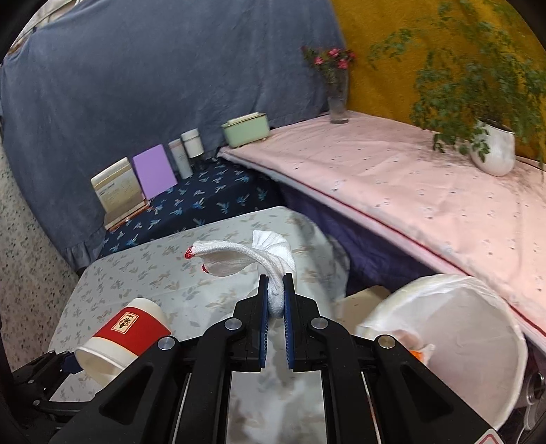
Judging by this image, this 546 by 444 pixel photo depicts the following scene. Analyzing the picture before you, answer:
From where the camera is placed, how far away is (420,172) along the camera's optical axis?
0.42 m

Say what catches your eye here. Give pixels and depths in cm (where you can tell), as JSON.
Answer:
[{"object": "white-lined round bin", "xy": [464, 343]}, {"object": "limp white knit glove", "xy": [267, 262], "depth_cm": 12.5}]

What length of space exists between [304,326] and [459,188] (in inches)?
19.08

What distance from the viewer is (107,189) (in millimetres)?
759

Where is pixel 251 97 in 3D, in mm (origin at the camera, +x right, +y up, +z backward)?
(-105, 604, -930)

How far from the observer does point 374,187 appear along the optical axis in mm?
382

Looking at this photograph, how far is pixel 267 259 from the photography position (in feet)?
0.42

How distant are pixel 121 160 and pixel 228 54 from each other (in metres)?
0.68

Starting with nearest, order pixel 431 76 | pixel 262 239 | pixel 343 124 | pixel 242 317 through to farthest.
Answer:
pixel 242 317 → pixel 262 239 → pixel 431 76 → pixel 343 124

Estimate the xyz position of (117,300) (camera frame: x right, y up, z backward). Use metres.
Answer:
(-0.332, -0.164, -0.351)

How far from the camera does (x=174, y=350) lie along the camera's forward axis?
2.35 inches

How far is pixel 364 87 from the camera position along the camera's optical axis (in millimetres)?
859

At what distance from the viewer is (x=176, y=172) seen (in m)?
0.96

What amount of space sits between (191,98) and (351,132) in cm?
71.4

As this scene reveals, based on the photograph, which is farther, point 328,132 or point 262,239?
point 328,132

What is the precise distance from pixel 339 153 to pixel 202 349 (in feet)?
2.07

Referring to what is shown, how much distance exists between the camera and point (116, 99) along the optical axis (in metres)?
0.64

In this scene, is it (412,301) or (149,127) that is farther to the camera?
(149,127)
